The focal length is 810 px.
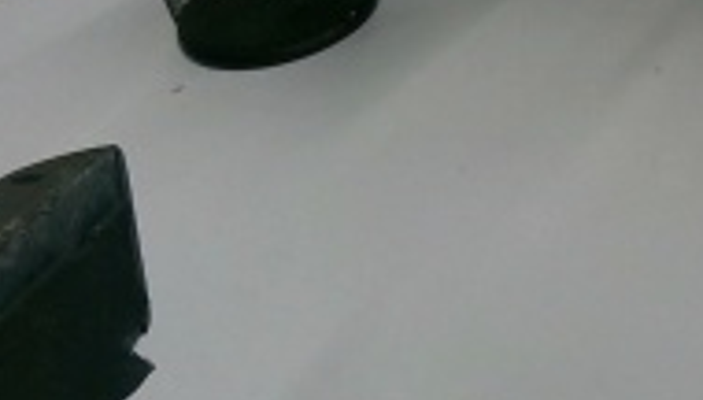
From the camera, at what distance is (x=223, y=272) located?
0.227 metres

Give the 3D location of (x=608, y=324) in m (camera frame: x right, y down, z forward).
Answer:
(0.060, 0.029, 0.180)

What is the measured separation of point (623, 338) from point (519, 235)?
0.044 meters

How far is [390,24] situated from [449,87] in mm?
56

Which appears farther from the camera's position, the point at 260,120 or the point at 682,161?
the point at 260,120

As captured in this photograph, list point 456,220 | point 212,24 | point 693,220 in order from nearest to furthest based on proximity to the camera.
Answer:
point 693,220
point 456,220
point 212,24

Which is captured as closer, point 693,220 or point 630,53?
point 693,220

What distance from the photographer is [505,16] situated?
0.992 ft

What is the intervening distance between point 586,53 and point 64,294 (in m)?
0.226

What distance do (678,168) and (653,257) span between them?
3.6 centimetres

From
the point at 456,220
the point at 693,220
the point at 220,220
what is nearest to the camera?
the point at 693,220

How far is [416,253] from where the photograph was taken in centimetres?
21.4

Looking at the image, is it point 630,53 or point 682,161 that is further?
point 630,53

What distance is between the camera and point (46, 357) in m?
0.079

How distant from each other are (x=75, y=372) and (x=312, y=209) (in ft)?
0.521

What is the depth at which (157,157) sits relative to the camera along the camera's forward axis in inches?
11.08

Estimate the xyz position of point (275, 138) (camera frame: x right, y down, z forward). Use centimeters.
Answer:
(-2.4, -2.0, 27.4)

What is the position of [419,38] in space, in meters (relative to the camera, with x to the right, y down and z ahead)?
(0.027, -0.061, 0.303)

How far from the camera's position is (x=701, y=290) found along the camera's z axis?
180 millimetres

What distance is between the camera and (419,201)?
230 millimetres

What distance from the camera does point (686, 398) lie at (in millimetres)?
160

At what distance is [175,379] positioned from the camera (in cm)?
20.2

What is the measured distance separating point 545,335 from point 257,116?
5.66 inches
